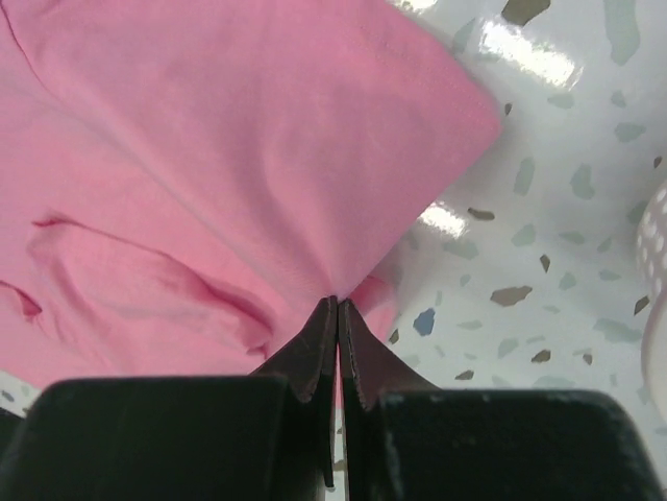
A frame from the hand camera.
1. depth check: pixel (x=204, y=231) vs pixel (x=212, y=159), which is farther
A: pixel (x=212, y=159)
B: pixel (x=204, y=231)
B
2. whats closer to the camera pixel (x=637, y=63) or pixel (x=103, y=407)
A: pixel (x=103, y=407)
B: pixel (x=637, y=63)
A
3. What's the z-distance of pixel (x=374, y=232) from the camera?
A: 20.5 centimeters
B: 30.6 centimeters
A
